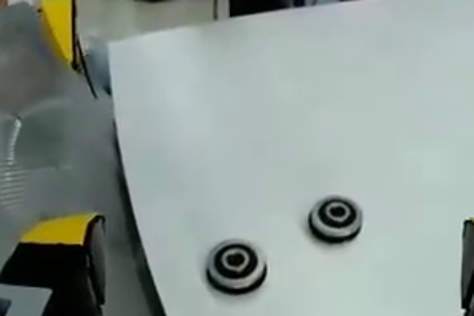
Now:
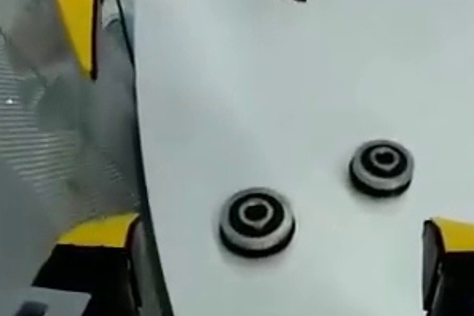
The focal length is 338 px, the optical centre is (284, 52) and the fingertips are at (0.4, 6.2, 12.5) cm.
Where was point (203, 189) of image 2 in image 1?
[190, 235]
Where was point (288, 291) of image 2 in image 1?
out of view
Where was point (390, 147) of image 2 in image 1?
[342, 202]
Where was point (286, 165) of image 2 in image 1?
[254, 214]
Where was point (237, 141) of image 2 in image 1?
[213, 193]
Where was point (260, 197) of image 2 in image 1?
[238, 247]
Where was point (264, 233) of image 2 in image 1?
[243, 275]
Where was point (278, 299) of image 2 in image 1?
out of view
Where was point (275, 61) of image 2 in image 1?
[242, 114]
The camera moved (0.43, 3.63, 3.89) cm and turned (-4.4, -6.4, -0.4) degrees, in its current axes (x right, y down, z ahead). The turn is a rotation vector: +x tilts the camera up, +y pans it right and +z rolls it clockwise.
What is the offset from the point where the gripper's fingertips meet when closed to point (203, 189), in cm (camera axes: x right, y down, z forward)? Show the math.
Match in image 1: (190, 235)
Lens distortion: too large to triangulate
Depth by eye ~ 21.1 cm
Right of the camera ~ -5.5 cm
Down from the camera ~ 9.2 cm
Offset = (right, down, depth) - fingertips = (-5.5, 9.2, 21.1) - (0.4, 6.2, 12.5) = (-5.9, 3.0, 8.6) cm
Between the fingers? no
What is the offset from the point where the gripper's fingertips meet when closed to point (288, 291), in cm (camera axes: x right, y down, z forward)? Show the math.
Match in image 1: out of view, so can't triangulate
Depth by eye ~ 14.6 cm
Right of the camera ~ 0.2 cm
Down from the camera ~ 12.6 cm
Offset = (right, down, depth) - fingertips = (0.2, 12.6, 14.6) - (0.4, 6.2, 12.5) = (-0.2, 6.4, 2.1) cm
Between the fingers? no
